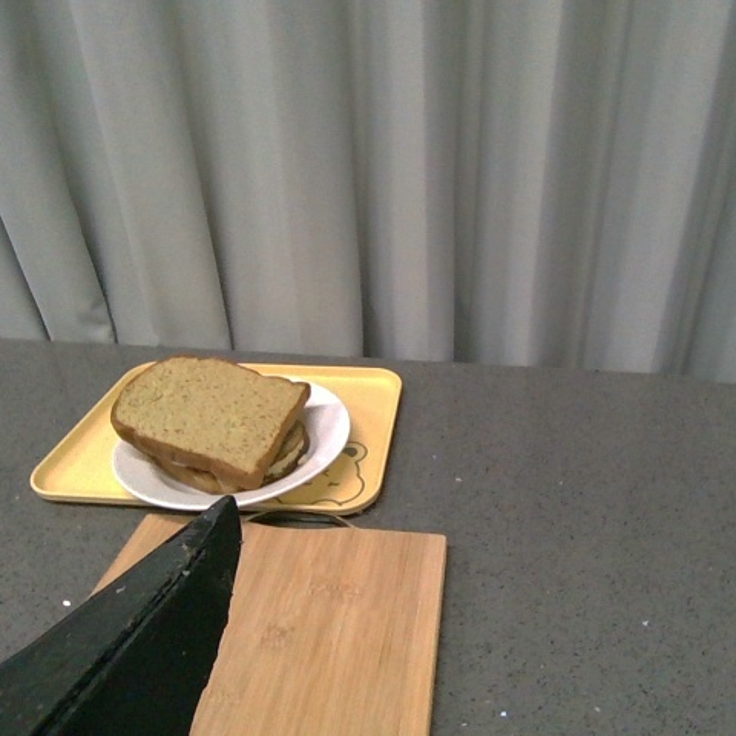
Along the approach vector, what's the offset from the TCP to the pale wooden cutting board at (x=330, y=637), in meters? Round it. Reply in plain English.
Ignoring sideways offset, the pale wooden cutting board at (x=330, y=637) is ahead of the fingertips along the gripper's pointing direction by 0.17m.
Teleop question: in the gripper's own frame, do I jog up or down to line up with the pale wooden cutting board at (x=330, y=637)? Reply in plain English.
To aim directly at the pale wooden cutting board at (x=330, y=637), the end effector must shift, in its own frame, down.
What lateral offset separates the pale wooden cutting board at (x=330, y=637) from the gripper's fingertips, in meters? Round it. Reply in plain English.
Laterally, the pale wooden cutting board at (x=330, y=637) lies away from the gripper tips by 0.07m to the left.
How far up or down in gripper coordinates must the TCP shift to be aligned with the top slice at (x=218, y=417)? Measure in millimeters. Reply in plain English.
The gripper's vertical error to the top slice at (x=218, y=417), expressed in its own frame, is 215mm down.
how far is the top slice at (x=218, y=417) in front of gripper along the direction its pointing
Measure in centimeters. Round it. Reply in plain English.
Projected onto the approach axis, the distance from the fingertips to the top slice at (x=218, y=417) comes to 35cm.
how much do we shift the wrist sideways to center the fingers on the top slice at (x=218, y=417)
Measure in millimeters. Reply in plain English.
Taken left-right from the claw, the top slice at (x=218, y=417) is located 184mm to the left.
